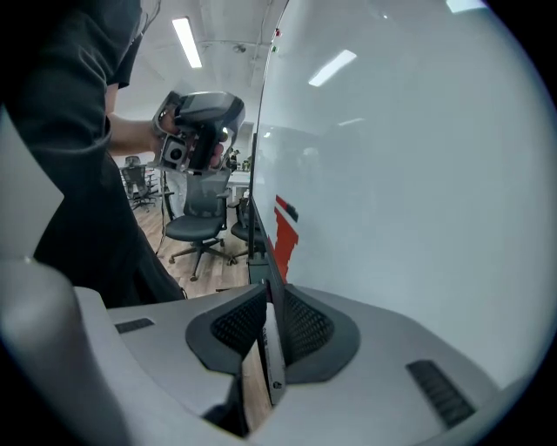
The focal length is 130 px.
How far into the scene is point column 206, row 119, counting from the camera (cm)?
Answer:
Roughly 12.1 cm from the viewpoint.
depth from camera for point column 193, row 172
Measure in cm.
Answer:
Somewhere near 18.4 cm.
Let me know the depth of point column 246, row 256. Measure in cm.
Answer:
I'd say 157.6 cm.
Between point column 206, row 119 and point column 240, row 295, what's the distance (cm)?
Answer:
~18.3 cm
